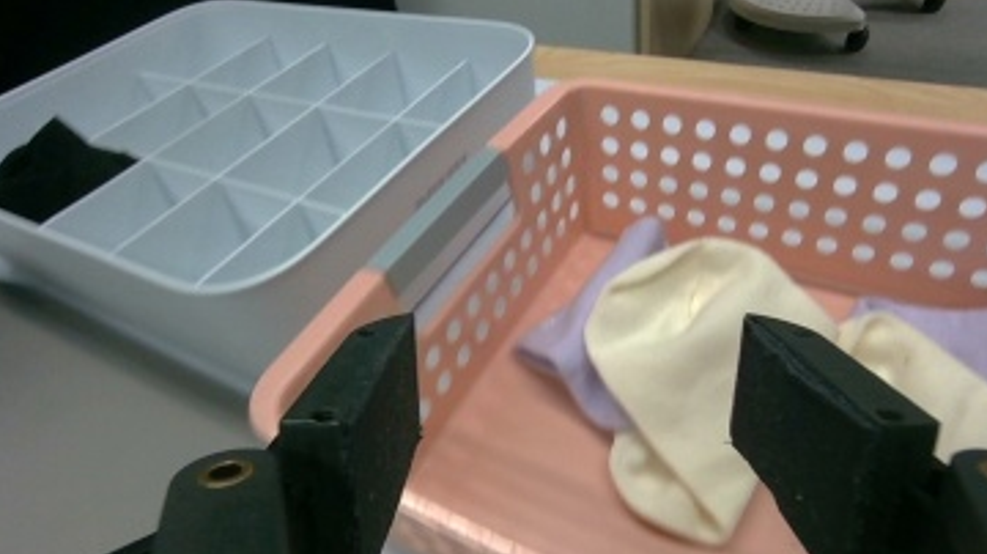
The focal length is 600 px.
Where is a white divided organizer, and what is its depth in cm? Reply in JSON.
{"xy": [297, 116], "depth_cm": 34.7}
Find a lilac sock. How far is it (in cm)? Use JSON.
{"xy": [552, 349], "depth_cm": 24.1}
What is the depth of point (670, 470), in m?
0.212
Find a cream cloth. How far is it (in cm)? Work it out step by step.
Pixel: (664, 327)
Edges: (623, 498), (752, 247)
Size in the image = √((752 - 623)² + (498 - 247)²) = 282 px
True size ≈ 10.6 cm
Depth = focal length × true size / size in the image = 600 × 10.6 / 282 = 22.6 cm
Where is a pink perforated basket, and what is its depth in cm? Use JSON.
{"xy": [911, 209], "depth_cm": 23.5}
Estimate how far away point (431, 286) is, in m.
0.222
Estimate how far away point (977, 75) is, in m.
1.471
